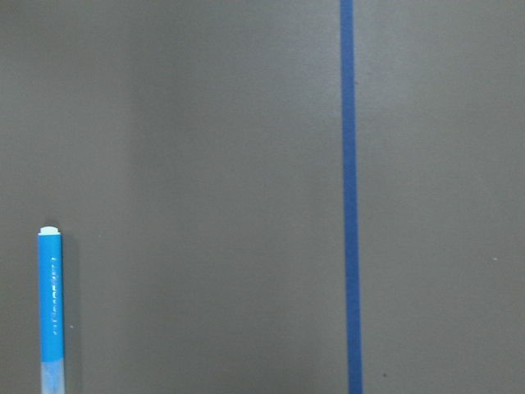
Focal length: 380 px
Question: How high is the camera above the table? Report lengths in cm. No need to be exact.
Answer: ~29 centimeters

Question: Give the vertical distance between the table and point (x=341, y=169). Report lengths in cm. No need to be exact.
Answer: ~0 centimeters

